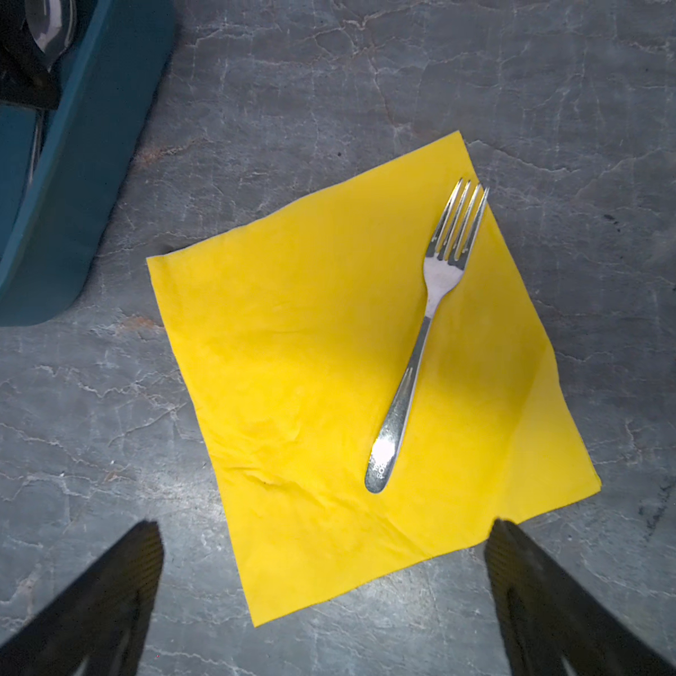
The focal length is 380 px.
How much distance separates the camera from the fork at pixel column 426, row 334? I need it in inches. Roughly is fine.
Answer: about 8in
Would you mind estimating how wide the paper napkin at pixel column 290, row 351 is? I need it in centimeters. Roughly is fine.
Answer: about 20cm
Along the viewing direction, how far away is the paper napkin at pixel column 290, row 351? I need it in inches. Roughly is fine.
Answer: about 9in
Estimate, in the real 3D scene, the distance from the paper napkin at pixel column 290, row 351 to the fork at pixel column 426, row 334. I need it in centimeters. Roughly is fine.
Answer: about 8cm
